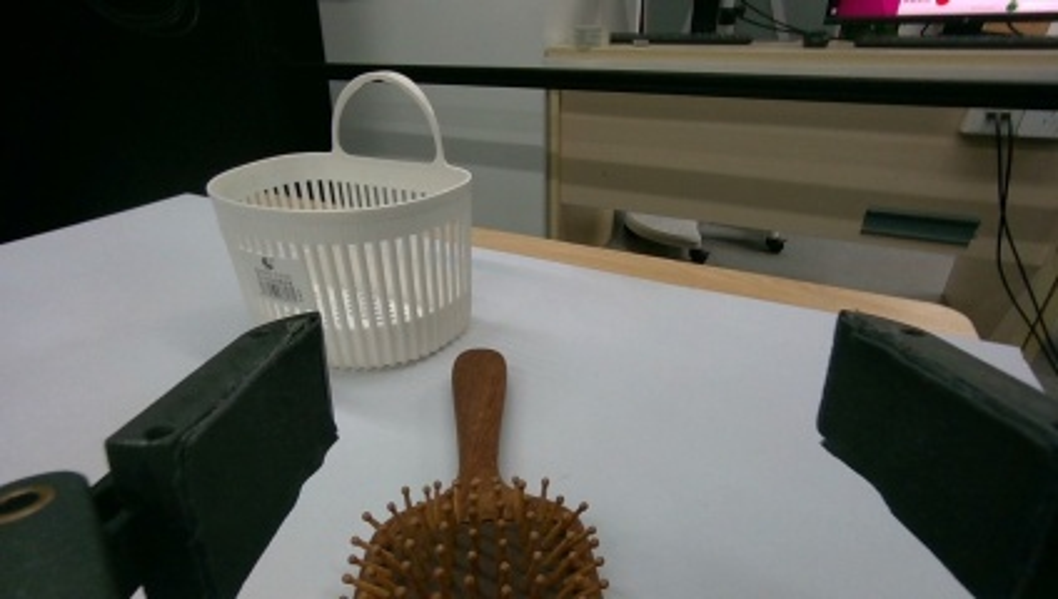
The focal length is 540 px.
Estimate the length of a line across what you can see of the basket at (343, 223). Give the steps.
True span ≈ 15.2 cm
Edge pixels: (244, 300), (468, 173)
Span in pixels = √((468 - 244)² + (300 - 173)²) = 257 px
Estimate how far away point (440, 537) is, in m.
0.179
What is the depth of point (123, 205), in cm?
134.1
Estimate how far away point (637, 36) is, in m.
1.427
